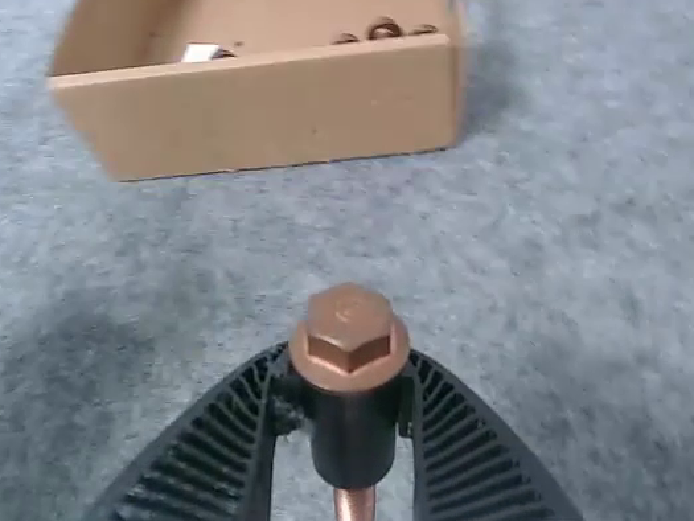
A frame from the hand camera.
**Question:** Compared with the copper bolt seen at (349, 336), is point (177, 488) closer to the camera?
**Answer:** Yes

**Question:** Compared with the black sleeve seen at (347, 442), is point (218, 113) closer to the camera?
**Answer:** No

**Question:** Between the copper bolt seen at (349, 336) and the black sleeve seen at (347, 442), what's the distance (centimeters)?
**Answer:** 2.5 centimeters

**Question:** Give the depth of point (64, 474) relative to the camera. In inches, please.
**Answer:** 9.5 inches

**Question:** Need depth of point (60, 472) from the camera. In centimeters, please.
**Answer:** 24.3 centimeters

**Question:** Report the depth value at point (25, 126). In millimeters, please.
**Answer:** 356 millimeters

